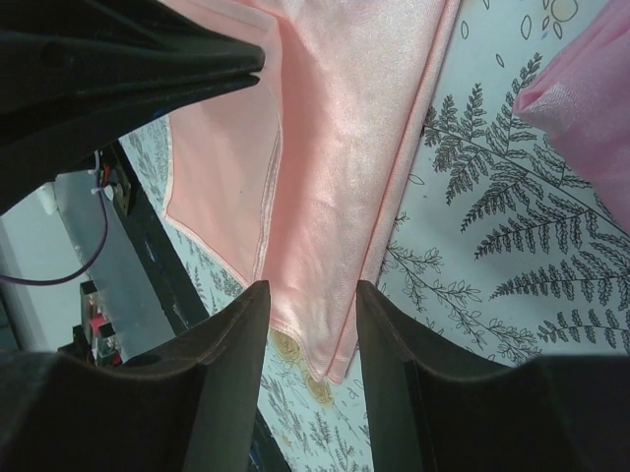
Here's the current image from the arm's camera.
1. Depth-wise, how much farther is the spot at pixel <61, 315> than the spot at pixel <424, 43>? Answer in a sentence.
The spot at pixel <61, 315> is more remote from the camera than the spot at pixel <424, 43> by 195.2 centimetres.
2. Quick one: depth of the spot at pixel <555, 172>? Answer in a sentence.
Measured from the camera, the spot at pixel <555, 172> is 13.1 centimetres away.
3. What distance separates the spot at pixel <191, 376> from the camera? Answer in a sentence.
The distance from the camera to the spot at pixel <191, 376> is 6.0 centimetres.
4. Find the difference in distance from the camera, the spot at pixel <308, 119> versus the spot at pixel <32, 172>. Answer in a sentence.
The spot at pixel <308, 119> is farther from the camera than the spot at pixel <32, 172> by 7.6 centimetres.
